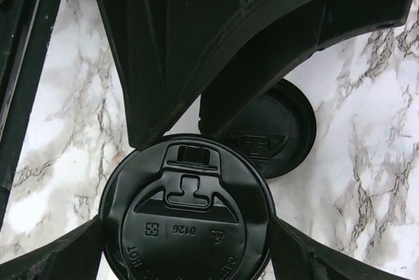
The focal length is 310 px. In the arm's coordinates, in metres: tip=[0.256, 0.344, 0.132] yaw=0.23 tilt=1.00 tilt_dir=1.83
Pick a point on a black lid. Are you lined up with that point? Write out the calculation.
Black lid: at (185, 220)
Going straight down, the gripper lands at: (184, 228)
Error right in the picture ≈ 0.001 m
Error up in the picture ≈ 0.004 m
Picture right, in the arm's axes = (cos(yaw), sin(yaw)) = (cos(0.23), sin(0.23)) = (0.974, 0.228)
Picture up, in the arm's axes = (-sin(yaw), cos(yaw)) = (-0.228, 0.974)
Move = error right · picture right + error up · picture up = 0.001 · (0.974, 0.228) + 0.004 · (-0.228, 0.974) = (0.000, 0.004) m
New position = tip + move = (0.256, 0.344) + (0.000, 0.004) = (0.256, 0.348) m
Length of the move = √(0.000² + 0.004²) = 0.004 m
Lined up (within 0.02 m)? 0.004 < 0.02, so yes
